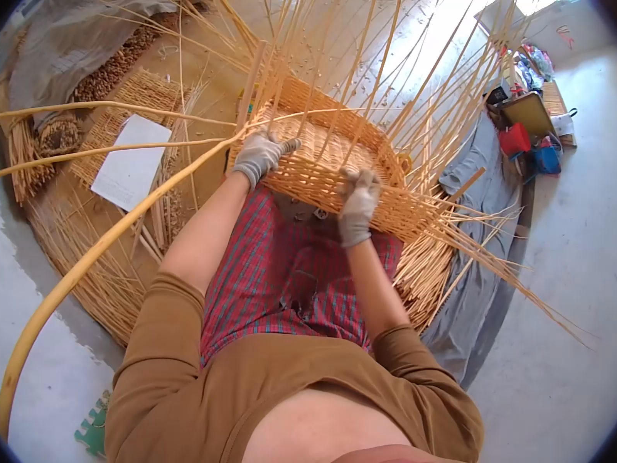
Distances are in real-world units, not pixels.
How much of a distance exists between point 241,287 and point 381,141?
831 mm

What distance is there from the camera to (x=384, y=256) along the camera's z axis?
22.76 inches

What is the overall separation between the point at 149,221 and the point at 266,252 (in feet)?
1.76

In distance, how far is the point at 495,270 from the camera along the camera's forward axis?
56.4cm

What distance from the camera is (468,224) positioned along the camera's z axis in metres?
1.07

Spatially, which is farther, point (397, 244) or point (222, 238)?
point (397, 244)

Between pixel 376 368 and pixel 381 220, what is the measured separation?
421 millimetres

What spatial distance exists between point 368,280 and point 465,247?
0.36 metres

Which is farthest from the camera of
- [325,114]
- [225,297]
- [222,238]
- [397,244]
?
[325,114]

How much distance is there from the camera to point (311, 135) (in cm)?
80.5

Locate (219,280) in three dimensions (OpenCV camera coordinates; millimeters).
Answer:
(-186, 103, 466)

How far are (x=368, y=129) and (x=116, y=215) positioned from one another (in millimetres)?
1078

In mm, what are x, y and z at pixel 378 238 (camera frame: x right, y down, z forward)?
(188, 19, 624)

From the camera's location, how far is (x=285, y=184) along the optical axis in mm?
528

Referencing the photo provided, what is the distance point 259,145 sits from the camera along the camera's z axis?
404 mm

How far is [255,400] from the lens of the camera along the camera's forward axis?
0.549ft

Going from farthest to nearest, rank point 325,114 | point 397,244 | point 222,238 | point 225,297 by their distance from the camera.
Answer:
point 325,114, point 397,244, point 225,297, point 222,238

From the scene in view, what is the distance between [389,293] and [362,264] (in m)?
0.08

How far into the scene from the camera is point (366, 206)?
0.45m

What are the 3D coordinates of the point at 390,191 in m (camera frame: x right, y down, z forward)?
(0.201, -0.098, 0.552)

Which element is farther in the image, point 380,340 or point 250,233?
point 250,233

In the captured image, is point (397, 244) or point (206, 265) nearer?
point (206, 265)

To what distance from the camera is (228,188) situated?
1.163 ft
